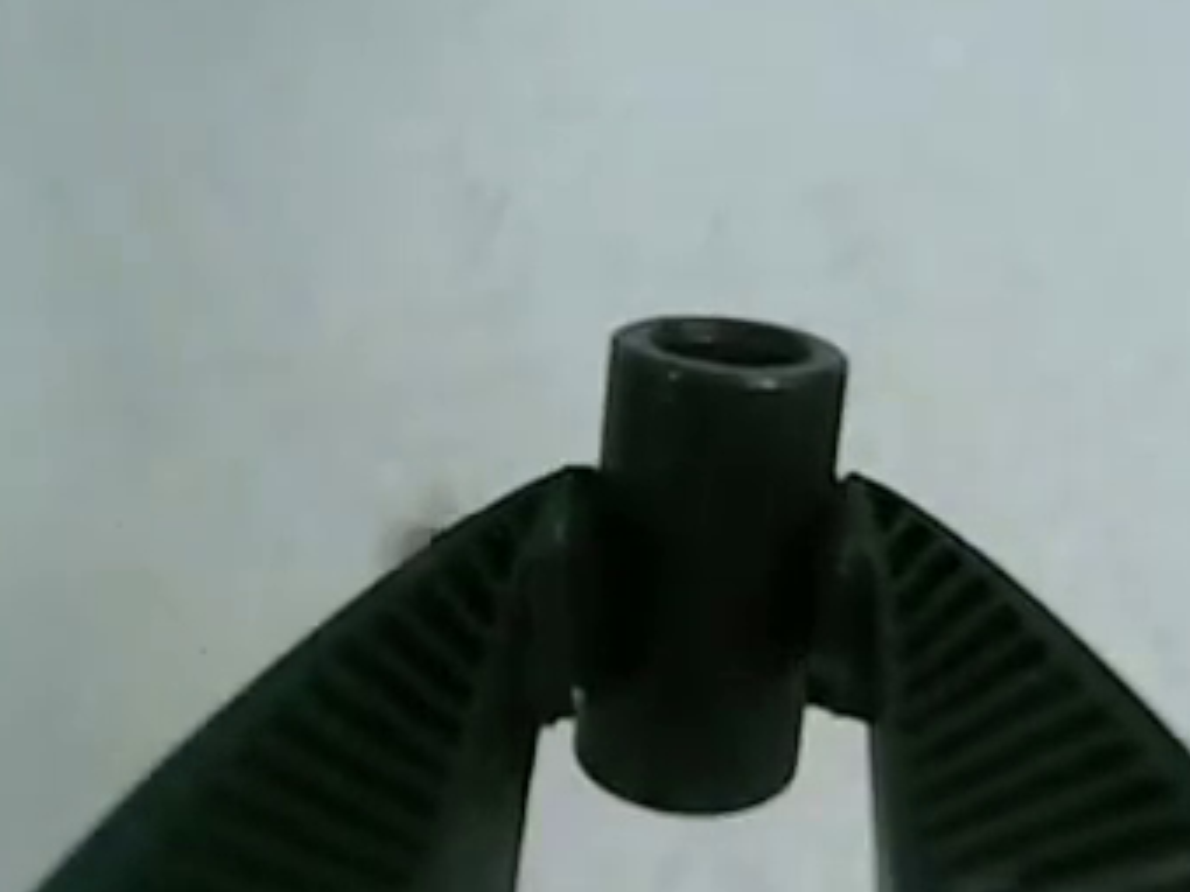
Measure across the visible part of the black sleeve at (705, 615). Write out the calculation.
Actual size ≈ 4.3 cm
Opposite edges: (686, 814), (734, 319)
Size in the image = √((734 - 686)² + (814 - 319)²) = 497 px
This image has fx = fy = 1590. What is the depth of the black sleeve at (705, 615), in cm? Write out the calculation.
Depth = focal length × actual size / size in the image = 1590 × 4.3 / 497 = 13.8 cm
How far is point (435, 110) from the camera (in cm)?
30.6
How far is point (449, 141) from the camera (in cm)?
30.5
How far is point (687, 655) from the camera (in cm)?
13.3
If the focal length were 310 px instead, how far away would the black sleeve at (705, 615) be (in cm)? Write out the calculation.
Depth = focal length × actual size / size in the image = 310 × 4.3 / 497 = 2.7 cm
